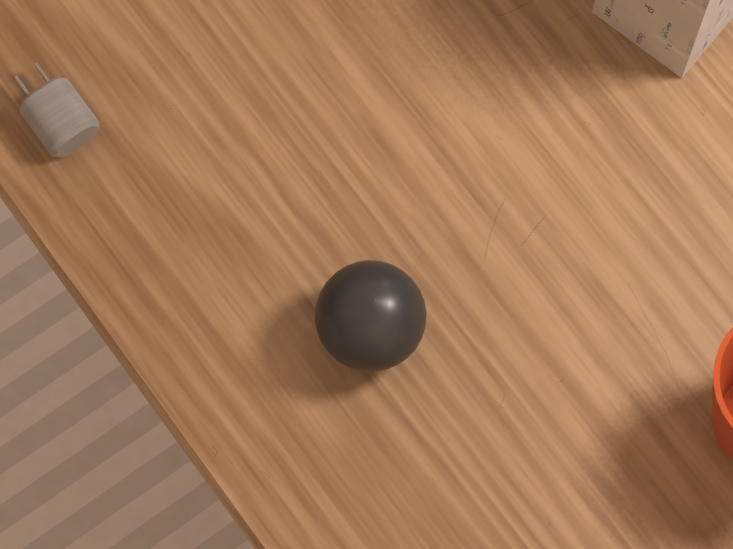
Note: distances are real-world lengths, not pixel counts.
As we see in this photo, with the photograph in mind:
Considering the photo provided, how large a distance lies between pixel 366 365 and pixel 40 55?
256 millimetres

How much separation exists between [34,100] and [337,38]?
167 mm

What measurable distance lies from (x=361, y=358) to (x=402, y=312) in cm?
3.1

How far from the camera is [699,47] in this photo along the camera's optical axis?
1211 mm

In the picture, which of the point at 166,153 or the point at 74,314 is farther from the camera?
the point at 74,314

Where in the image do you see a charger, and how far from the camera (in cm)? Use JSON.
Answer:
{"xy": [58, 115], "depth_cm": 119.5}

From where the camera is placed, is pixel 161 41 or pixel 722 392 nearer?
pixel 722 392

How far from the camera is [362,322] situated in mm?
1129

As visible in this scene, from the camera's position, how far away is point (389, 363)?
1145 millimetres

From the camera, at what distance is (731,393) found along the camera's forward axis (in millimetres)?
1171

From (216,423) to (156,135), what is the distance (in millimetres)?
163

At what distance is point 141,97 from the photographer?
48.19 inches

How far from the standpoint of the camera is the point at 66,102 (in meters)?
1.197

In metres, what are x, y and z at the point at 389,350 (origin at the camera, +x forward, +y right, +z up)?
(1.136, 0.012, -0.038)

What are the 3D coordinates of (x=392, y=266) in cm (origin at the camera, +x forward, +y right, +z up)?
(115.1, 1.3, 0.4)

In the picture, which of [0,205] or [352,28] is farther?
[0,205]

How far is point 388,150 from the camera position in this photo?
1216mm

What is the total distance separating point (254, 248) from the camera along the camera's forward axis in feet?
3.929
